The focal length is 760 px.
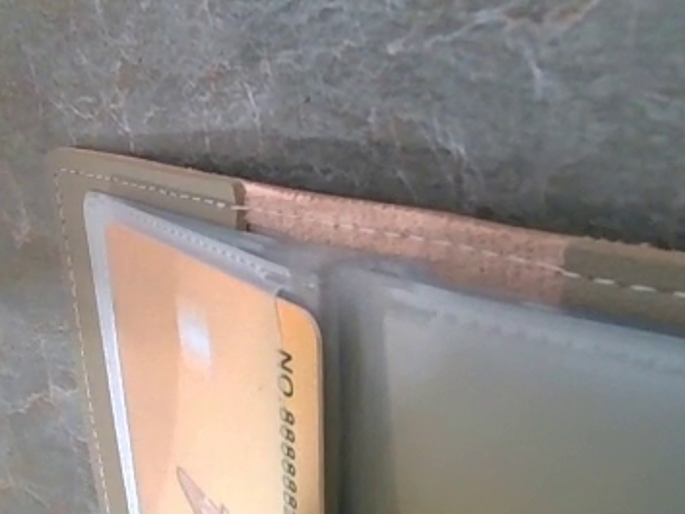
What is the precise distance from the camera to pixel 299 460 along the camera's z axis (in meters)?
0.09

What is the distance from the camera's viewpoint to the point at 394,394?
7.7 centimetres

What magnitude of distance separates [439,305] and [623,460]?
21 millimetres

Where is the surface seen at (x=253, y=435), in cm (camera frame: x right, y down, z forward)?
(-1.1, 2.2, 9.2)

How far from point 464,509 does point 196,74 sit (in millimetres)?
67

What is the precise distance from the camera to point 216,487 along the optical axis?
10.4 centimetres

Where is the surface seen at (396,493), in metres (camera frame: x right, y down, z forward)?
(0.006, 0.025, 0.080)

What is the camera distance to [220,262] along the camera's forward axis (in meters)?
0.09

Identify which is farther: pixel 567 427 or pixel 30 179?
pixel 30 179

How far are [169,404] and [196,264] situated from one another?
0.087ft

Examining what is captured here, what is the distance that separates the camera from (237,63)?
0.325 feet

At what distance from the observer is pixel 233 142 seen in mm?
103

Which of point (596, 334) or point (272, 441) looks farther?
point (272, 441)

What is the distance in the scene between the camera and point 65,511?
0.611 feet

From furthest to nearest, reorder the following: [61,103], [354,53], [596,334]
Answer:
[61,103]
[354,53]
[596,334]

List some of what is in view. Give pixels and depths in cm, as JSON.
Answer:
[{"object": "pale grey panel", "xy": [627, 495], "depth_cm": 6.3}]

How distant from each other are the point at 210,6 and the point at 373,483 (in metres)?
0.06

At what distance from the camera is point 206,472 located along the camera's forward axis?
105mm
